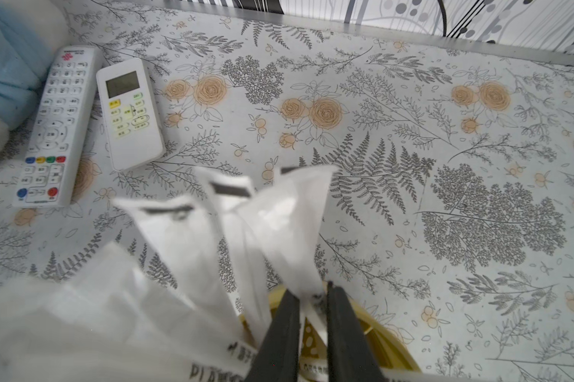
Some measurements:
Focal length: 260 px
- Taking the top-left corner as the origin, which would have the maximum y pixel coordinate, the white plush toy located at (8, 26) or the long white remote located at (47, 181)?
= the long white remote
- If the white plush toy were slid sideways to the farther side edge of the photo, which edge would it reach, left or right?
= right
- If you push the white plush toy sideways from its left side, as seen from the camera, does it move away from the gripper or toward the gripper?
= toward the gripper
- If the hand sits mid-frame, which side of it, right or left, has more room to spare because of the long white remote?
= right
